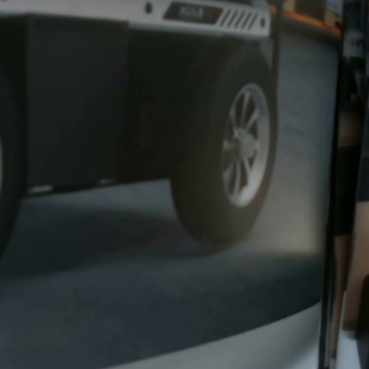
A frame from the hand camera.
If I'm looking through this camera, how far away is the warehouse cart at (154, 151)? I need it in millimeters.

80

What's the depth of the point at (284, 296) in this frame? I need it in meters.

0.10

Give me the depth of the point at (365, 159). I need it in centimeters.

12

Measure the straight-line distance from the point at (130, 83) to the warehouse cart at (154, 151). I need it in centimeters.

1

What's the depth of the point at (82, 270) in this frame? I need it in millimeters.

76

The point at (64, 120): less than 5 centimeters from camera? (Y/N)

N

